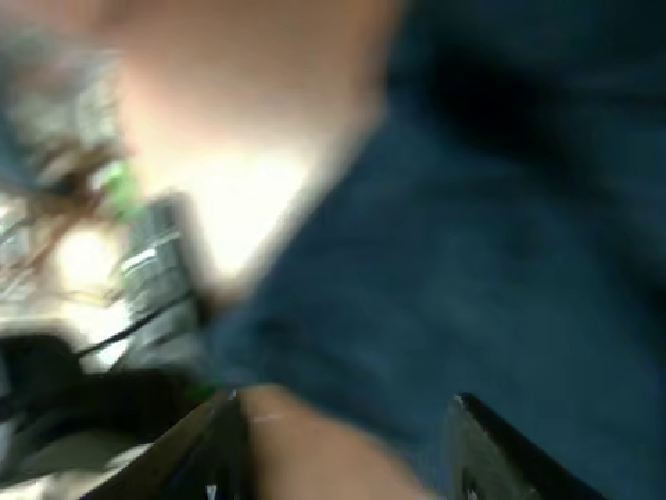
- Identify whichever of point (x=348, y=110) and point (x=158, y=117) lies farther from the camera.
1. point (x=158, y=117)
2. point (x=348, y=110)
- 1.
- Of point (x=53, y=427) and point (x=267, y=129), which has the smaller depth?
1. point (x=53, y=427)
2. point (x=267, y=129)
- 1.
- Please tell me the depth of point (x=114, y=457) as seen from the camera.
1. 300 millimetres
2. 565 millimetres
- 1.
